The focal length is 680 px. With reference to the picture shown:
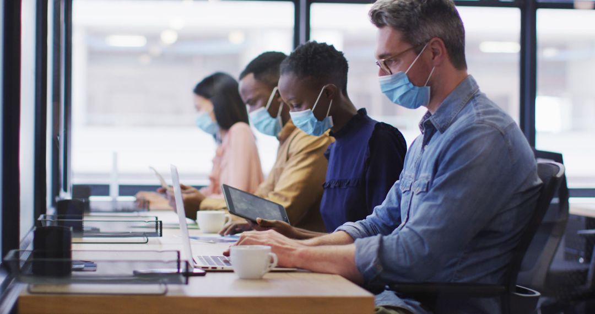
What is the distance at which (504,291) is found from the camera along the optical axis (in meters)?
1.47

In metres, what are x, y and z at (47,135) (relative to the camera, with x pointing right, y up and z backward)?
(-1.12, 0.10, -3.03)

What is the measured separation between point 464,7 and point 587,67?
1.12 metres

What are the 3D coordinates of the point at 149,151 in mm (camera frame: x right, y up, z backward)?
(-1032, 36, -4723)

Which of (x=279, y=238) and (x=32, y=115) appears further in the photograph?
(x=32, y=115)

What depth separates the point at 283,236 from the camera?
164 cm

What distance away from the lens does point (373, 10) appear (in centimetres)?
179

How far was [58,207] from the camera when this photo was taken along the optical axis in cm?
234

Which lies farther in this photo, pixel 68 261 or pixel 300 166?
pixel 300 166

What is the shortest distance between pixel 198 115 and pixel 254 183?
1.06 meters

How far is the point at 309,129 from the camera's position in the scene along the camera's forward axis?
2.52 meters

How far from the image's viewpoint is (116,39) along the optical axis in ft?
15.5

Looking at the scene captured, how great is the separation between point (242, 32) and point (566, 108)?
8.00 ft

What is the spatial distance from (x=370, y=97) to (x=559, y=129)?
4.71 ft

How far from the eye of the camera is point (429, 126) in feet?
5.66

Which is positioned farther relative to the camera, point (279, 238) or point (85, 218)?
point (85, 218)

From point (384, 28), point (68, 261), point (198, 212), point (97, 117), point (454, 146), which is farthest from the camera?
point (97, 117)

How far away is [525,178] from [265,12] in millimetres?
3472

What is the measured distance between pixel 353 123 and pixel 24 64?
1.15 meters

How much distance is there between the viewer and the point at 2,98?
199 centimetres

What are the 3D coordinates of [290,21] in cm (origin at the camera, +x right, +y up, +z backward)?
(-5, 94, -471)

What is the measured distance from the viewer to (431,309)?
1520 mm

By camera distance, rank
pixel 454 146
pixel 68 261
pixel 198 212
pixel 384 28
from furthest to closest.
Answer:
pixel 198 212
pixel 384 28
pixel 454 146
pixel 68 261
